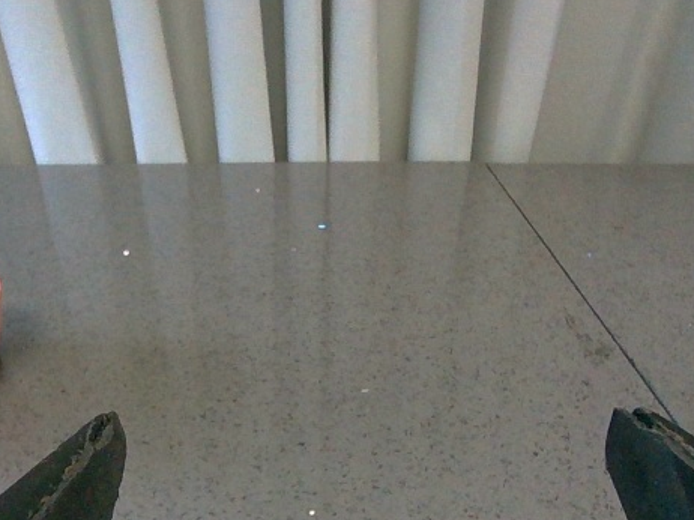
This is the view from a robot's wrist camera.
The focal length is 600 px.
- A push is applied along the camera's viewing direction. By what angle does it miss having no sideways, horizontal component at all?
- 63°
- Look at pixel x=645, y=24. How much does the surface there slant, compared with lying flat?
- 86°
